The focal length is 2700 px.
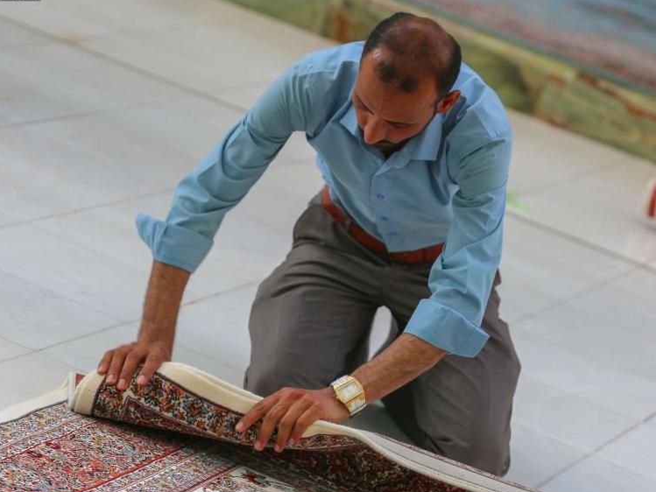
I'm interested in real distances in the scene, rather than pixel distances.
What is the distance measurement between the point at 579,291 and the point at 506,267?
0.24 metres

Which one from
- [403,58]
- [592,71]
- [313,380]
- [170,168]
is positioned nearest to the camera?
[403,58]

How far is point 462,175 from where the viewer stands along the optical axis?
5029 mm

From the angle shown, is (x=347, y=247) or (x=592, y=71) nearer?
(x=347, y=247)

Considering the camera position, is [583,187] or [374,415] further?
[583,187]

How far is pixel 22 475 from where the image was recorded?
4.31 metres

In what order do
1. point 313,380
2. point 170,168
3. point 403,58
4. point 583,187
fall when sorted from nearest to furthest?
point 403,58
point 313,380
point 170,168
point 583,187

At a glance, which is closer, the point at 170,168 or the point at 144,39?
the point at 170,168

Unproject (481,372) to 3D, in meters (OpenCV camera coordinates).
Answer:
(0.32, 0.27, 5.70)

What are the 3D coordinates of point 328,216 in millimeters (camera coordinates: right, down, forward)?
(2, -65, 6020)

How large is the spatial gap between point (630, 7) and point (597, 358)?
7.86m

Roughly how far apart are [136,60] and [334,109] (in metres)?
5.81

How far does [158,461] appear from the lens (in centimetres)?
466

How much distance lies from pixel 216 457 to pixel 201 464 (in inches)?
3.8

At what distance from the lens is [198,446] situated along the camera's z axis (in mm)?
4889

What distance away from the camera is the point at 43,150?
834 cm

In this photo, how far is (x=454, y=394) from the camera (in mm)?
5646

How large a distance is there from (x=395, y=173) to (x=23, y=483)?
1284 millimetres

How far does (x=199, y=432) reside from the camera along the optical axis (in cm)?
473

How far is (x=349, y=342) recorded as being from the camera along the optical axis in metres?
5.85

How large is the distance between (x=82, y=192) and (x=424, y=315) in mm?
3136

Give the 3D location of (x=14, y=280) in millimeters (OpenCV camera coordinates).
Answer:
(-739, 81, 6378)

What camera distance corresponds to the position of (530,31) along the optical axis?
14015mm
